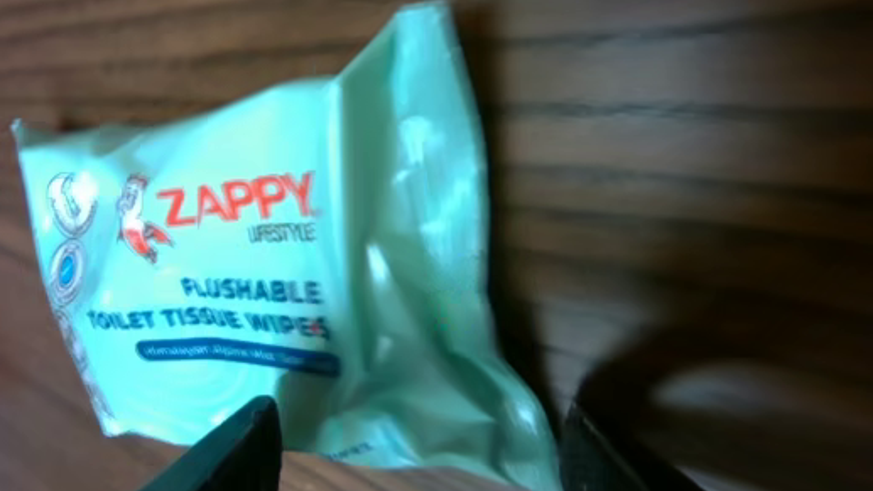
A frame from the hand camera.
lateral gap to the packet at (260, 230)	left: 0.027 m
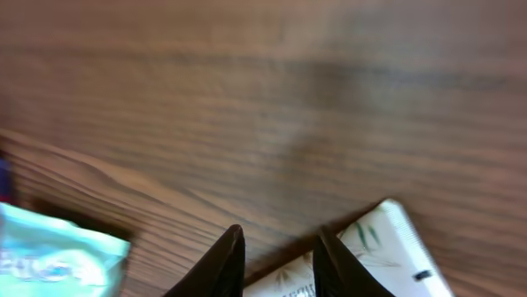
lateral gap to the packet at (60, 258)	left: 0.128 m
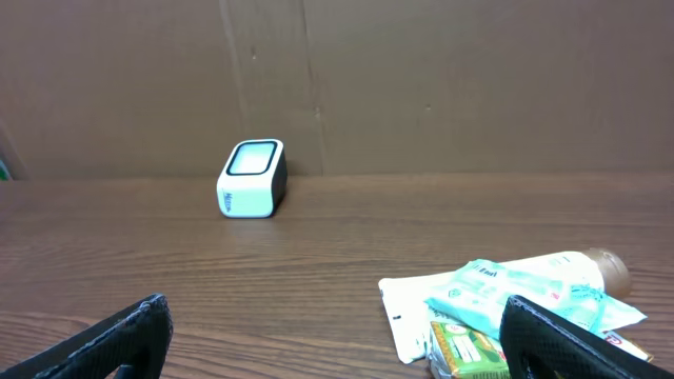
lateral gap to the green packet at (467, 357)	right: 0.087 m
